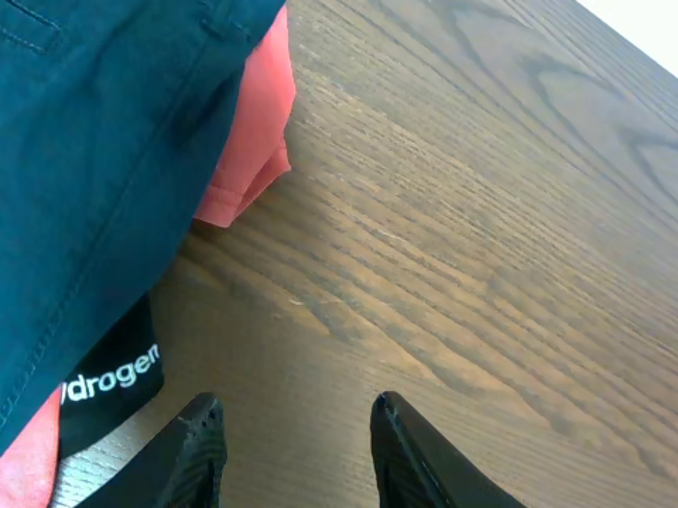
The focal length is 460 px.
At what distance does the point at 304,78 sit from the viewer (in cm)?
27.1

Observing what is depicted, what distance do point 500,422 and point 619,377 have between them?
0.369 feet

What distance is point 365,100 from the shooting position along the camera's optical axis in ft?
0.94

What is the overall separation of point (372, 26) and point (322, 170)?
0.372 ft

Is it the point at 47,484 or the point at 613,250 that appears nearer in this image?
the point at 47,484

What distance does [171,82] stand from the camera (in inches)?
7.50

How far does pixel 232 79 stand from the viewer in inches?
8.32

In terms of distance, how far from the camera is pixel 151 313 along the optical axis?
186 mm

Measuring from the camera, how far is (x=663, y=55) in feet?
1.43

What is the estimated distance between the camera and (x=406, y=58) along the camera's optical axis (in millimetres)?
310

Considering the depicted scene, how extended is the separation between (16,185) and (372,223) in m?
0.18

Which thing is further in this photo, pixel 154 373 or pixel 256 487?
pixel 256 487

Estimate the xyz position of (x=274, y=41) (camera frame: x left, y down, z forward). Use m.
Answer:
(0.035, -0.116, 0.247)

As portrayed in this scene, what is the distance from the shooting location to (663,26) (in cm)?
41.2

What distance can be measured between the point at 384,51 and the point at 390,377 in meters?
0.21

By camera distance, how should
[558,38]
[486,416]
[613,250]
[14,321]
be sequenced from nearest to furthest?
[14,321], [486,416], [613,250], [558,38]

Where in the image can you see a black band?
(106, 381)

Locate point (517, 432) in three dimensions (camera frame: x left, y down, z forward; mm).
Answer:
(-107, 108, 285)
